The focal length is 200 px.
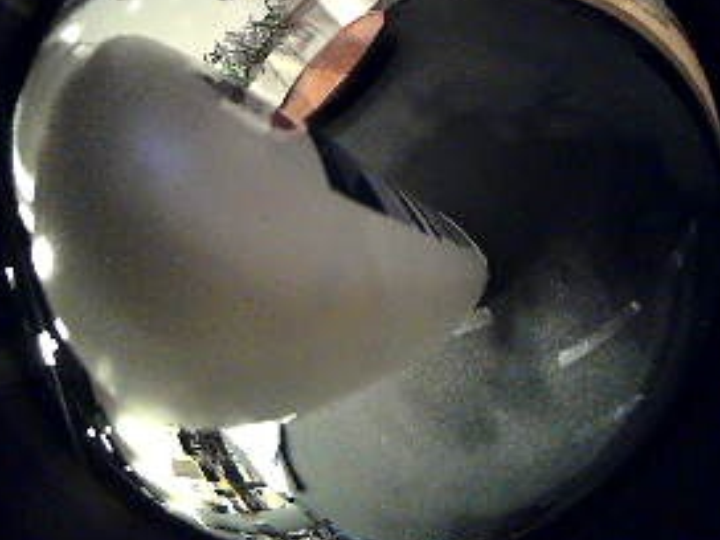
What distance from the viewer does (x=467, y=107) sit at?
0.104 metres

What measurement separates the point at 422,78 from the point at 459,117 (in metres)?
0.079

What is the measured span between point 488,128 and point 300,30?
1.727ft

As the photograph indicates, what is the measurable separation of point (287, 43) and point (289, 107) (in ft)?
0.826

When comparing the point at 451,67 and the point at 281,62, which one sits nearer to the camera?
the point at 451,67

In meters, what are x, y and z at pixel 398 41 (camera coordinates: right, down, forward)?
(0.055, -0.313, 0.152)

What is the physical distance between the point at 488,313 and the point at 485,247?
0.122 feet

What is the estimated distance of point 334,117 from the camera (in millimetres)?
218

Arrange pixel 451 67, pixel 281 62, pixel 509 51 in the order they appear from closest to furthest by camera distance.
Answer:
pixel 509 51 → pixel 451 67 → pixel 281 62

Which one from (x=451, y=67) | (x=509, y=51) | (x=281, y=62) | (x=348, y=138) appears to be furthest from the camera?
(x=281, y=62)

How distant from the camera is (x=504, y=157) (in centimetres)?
9.2

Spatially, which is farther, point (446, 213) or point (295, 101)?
point (295, 101)

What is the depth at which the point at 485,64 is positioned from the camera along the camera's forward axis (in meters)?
0.087

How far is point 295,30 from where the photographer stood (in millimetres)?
221

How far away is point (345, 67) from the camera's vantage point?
16.4 cm

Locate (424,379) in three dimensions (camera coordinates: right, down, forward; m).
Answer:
(0.039, 0.072, 0.121)

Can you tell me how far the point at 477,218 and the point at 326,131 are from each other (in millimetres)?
231

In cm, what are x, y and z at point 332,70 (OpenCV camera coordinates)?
(-4.4, -27.6, 18.6)

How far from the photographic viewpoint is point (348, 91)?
0.208 m

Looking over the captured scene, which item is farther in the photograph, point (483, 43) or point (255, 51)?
point (255, 51)

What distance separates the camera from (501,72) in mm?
80

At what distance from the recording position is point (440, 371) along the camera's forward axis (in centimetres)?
11.5

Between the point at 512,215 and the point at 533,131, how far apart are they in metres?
0.060
